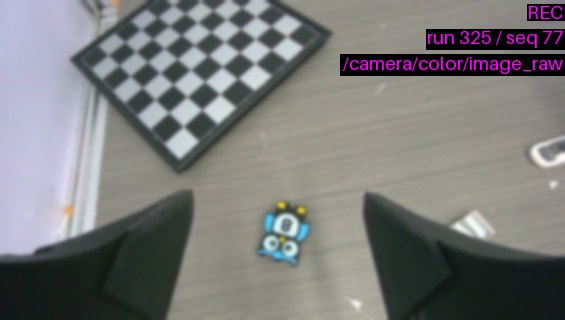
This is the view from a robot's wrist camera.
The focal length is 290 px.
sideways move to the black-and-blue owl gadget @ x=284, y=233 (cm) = 0.5 to the right
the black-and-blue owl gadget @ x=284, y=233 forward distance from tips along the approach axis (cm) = 6.9
